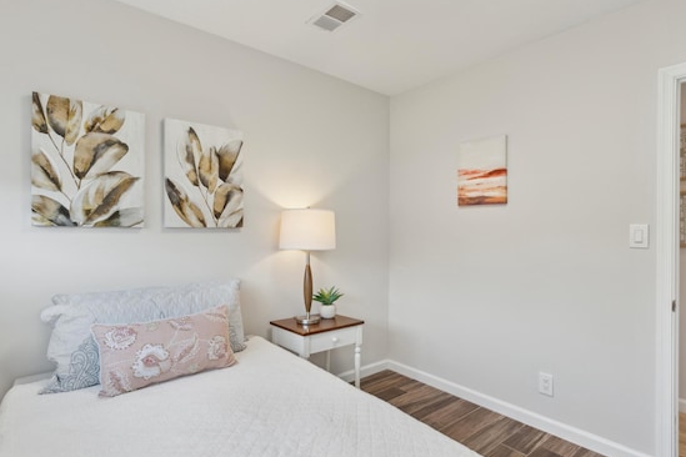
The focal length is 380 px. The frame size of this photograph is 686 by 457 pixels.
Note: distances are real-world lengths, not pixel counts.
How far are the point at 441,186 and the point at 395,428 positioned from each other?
6.90ft

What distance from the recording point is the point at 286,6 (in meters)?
2.14

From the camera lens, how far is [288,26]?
2346 millimetres

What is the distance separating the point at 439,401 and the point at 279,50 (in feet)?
9.08

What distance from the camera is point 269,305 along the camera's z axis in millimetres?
2687

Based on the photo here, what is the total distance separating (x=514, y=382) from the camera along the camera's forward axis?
2583mm

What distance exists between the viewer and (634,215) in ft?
6.84

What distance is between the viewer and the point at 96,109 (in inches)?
78.1

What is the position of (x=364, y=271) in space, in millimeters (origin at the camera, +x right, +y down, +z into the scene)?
(181, 371, 3263)

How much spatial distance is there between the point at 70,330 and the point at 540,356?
2.64 metres

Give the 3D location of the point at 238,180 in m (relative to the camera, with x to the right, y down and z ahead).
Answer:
(-0.68, -0.31, 2.49)

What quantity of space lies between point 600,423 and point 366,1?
8.91 ft

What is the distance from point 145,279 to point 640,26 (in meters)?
3.03

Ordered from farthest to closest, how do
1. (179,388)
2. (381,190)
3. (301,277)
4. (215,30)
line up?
(381,190) → (301,277) → (215,30) → (179,388)

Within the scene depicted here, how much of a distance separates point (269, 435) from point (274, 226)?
5.33 feet

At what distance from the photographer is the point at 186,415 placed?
139 centimetres

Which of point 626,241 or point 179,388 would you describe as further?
point 626,241

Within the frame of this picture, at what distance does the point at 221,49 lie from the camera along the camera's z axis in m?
2.47

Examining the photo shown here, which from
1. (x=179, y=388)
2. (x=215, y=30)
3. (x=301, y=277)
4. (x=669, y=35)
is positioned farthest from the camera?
(x=301, y=277)

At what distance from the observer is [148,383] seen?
1.62m

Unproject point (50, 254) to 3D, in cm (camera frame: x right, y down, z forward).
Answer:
(-144, 13, 187)

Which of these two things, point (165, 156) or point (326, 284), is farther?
point (326, 284)

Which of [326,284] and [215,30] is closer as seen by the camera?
[215,30]
